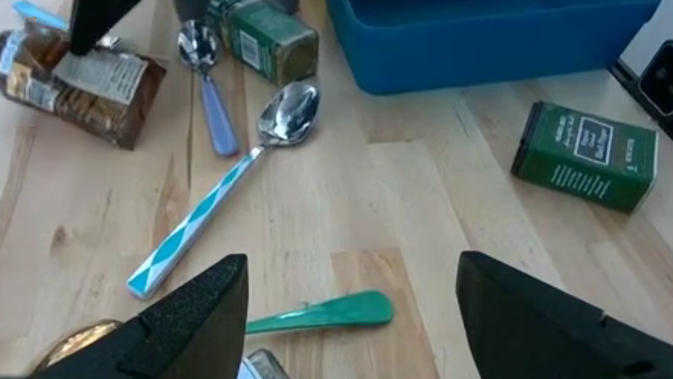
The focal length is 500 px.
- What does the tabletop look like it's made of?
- It looks like it's made of light-coloured wood.
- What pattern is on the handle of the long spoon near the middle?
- It has a diamond pattern in blue and white.
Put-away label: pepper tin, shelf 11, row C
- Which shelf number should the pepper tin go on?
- The pepper tin should go on shelf 11.
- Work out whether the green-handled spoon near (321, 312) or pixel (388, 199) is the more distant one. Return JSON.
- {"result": "pixel (388, 199)"}
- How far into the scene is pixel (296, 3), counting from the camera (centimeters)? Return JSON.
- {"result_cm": 50.5}
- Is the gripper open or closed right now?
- It is open.
